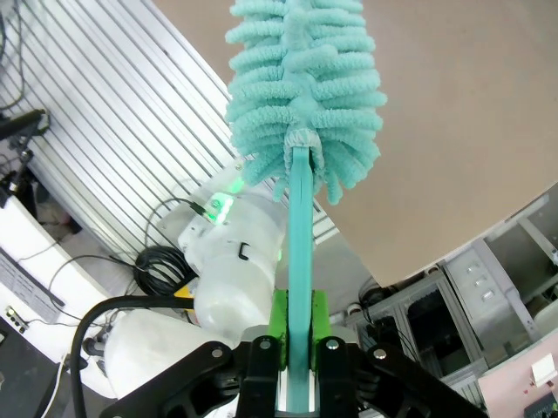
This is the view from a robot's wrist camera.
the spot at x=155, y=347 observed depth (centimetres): 25.4
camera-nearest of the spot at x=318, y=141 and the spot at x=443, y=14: spot at x=318, y=141
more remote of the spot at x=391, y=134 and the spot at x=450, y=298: spot at x=450, y=298
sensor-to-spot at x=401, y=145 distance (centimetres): 36.4
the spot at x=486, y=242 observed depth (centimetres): 111.8
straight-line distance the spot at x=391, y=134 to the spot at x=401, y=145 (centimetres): 2.0
